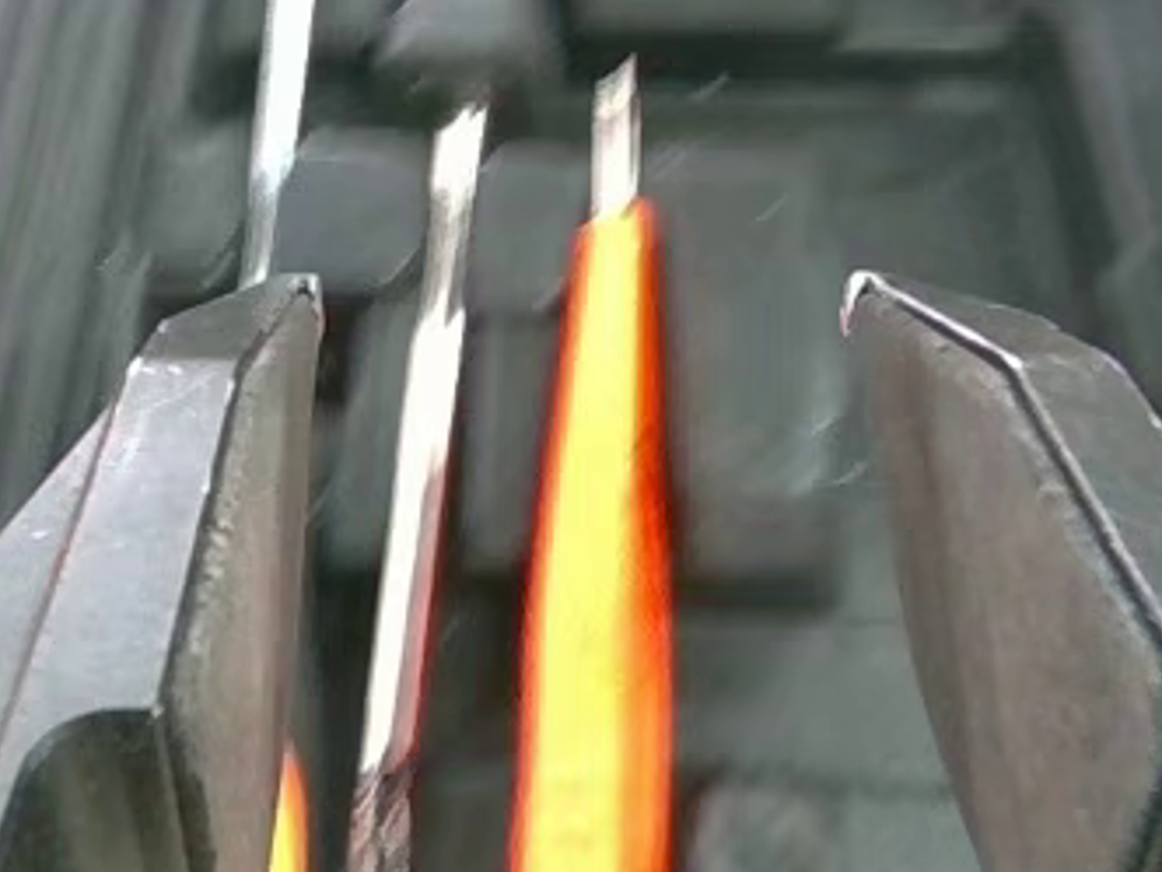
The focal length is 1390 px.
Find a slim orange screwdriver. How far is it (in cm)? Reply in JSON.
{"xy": [589, 845], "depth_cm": 13.0}
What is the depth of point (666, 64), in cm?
18.4
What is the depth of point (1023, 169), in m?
0.181
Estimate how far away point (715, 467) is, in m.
0.149
